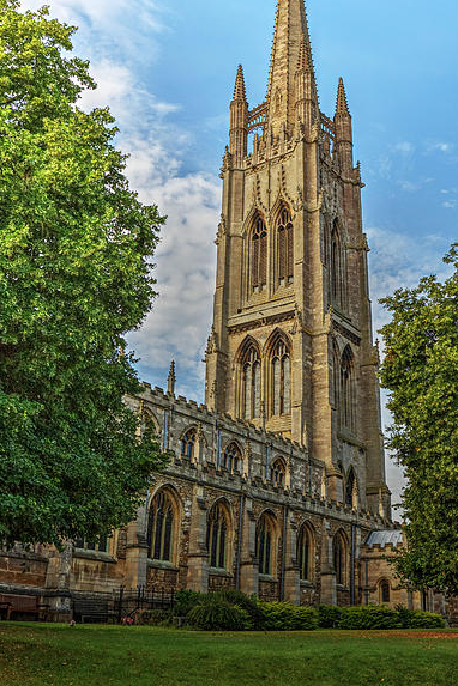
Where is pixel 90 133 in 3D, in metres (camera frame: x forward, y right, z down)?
(17.05, -3.37, -5.11)

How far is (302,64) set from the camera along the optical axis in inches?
2820

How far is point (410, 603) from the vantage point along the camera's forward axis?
43.7m

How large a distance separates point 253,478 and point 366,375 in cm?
2879

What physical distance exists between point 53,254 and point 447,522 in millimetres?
14162

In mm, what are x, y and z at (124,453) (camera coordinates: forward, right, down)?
(16076, -2412, 2538)

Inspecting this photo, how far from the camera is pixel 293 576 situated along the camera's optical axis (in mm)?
38336

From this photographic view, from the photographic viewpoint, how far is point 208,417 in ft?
159

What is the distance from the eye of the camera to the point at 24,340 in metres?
13.7

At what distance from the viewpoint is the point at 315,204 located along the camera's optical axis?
209 feet

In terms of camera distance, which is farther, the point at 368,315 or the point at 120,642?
the point at 368,315

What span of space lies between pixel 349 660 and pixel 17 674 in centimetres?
516

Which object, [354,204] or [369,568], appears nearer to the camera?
[369,568]

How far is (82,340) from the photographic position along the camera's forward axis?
13.7 metres

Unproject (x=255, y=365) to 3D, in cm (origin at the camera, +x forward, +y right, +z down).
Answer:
(6171, 239, 201)

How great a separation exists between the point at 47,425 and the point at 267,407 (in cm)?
4541

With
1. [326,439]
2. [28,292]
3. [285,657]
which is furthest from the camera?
[326,439]

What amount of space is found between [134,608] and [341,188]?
177 feet

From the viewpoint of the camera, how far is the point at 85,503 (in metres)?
14.6

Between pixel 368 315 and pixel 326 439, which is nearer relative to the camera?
pixel 326 439

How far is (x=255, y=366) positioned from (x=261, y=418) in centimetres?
502

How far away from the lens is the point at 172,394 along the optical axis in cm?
4609

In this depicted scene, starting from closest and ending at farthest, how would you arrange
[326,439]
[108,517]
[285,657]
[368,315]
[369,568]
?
1. [285,657]
2. [108,517]
3. [369,568]
4. [326,439]
5. [368,315]
